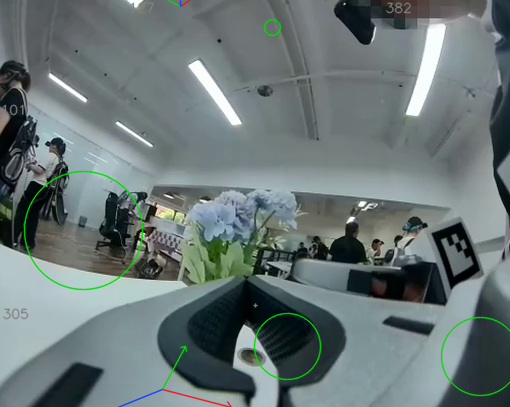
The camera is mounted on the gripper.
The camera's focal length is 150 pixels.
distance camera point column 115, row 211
Depth: 2.34 m.
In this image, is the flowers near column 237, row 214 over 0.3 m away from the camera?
no
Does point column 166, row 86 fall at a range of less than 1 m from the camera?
no
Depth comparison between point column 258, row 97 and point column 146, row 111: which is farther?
Point column 146, row 111 is the farther one.
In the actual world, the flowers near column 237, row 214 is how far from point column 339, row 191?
roughly 3.08 m
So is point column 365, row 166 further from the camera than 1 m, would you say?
yes
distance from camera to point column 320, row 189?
Maybe 2.94 m.
